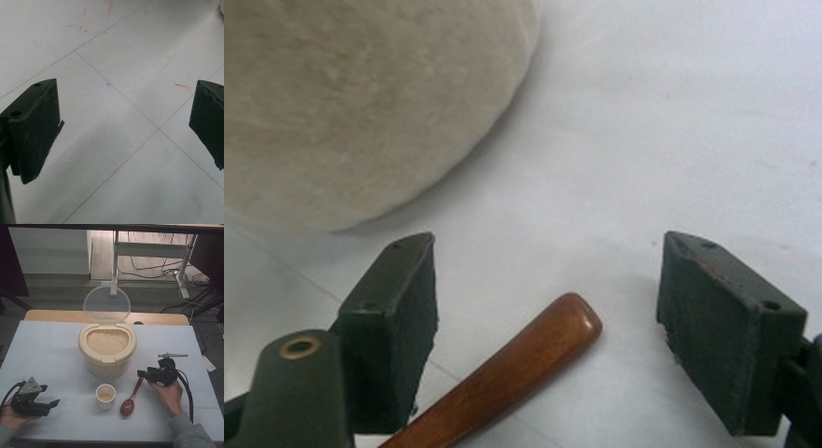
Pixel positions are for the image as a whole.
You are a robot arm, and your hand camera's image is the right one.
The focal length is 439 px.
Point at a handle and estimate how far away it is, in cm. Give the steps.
Position in the image: (507, 378)
Edge pixels: (463, 381), (494, 417)
Span in the image = √((494 - 463)² + (417 - 381)²) = 48 px
True span ≈ 1.3 cm
Depth = focal length × true span / span in the image = 439 × 1.3 / 48 = 11.9 cm
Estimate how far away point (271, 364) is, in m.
0.063
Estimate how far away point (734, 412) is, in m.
0.071
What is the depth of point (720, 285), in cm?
7.2
